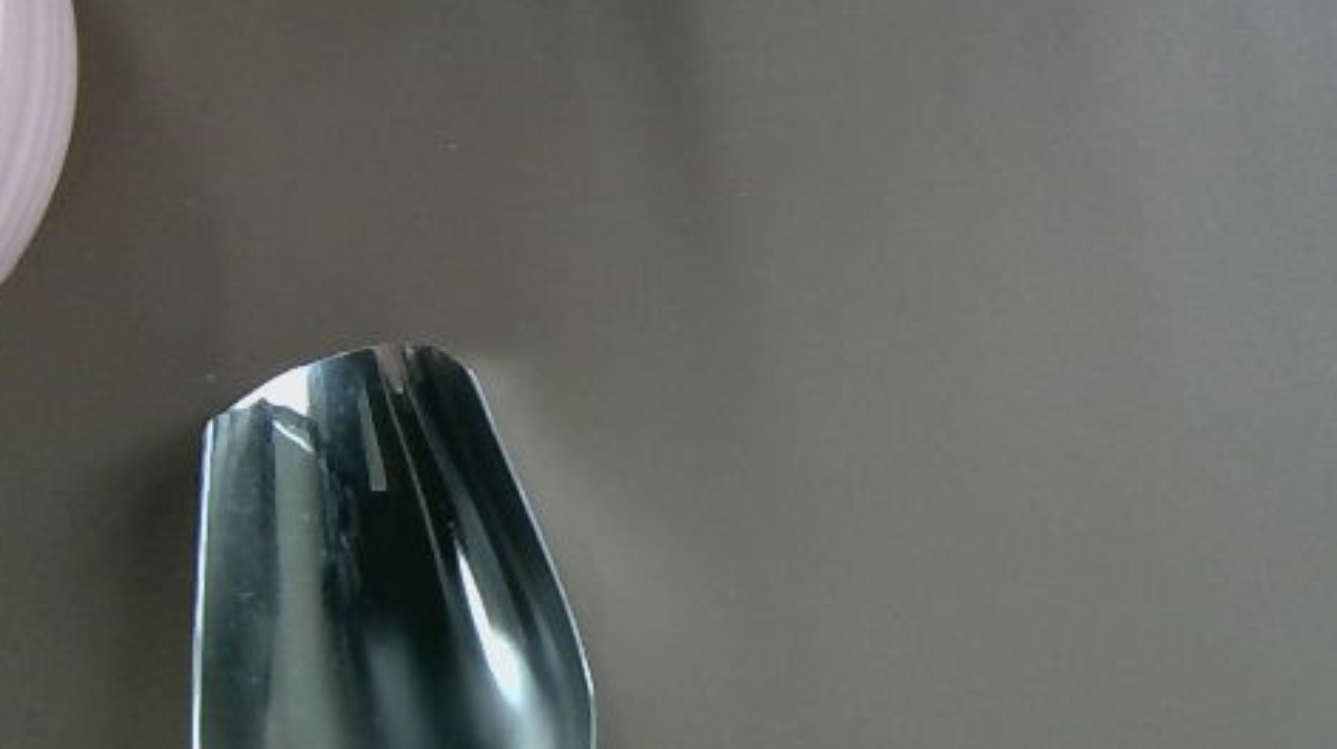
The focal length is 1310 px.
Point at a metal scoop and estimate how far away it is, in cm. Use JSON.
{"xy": [395, 693], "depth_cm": 33.0}
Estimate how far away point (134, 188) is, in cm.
35.8
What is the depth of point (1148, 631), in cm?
36.4
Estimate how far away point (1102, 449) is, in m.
0.364
